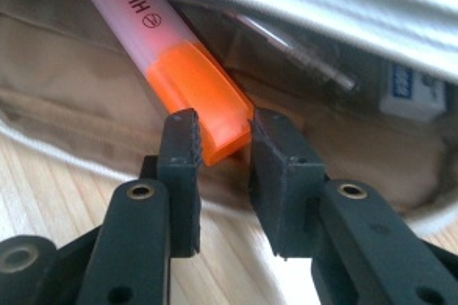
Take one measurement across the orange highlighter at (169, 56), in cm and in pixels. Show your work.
Physical size ≈ 2.1 cm
Edges: (144, 74), (195, 38)
Size in pixels = √((195 − 144)² + (74 − 38)²) = 62 px
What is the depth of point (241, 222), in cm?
11.9
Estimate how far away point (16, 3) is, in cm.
15.3
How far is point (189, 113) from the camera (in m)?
0.096
